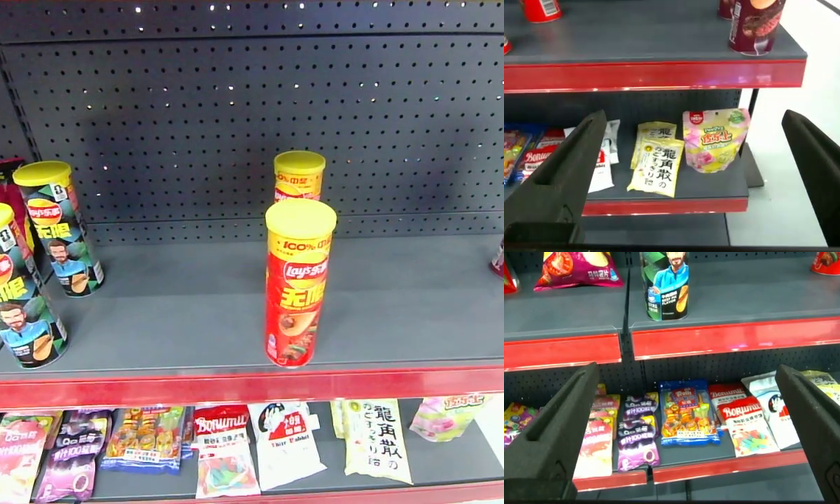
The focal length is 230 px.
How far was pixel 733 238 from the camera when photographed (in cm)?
101.6

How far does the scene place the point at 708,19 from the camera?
43.8 centimetres

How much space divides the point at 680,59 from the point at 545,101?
0.616 m

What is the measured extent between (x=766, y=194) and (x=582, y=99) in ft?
3.164

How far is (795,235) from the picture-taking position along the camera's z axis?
3.360ft

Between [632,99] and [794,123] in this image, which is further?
[632,99]

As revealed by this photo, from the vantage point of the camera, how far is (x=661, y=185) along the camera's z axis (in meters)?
0.637

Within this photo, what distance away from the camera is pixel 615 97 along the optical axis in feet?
2.505

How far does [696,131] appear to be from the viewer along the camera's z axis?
59.3cm

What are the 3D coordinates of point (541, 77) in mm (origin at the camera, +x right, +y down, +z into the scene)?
(-186, -68, 335)

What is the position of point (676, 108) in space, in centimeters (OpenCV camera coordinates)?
(1.8, -5.7, 79.5)

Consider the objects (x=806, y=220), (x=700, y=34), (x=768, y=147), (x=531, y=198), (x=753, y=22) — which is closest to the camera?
(x=531, y=198)

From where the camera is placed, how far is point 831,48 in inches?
82.23

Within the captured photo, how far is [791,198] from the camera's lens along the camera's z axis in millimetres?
1142

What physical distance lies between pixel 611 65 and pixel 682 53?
10.1 centimetres

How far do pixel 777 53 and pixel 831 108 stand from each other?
159.6cm

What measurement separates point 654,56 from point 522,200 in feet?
0.929

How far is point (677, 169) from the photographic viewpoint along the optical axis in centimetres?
68.8

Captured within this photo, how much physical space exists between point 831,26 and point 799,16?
1.133 feet

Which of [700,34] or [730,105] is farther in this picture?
[730,105]

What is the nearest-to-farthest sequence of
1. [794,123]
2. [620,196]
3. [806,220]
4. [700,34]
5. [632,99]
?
[794,123], [700,34], [620,196], [632,99], [806,220]

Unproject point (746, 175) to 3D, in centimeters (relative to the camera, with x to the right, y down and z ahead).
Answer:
(39.2, 26.2, 120.3)

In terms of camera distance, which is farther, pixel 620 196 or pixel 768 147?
pixel 768 147
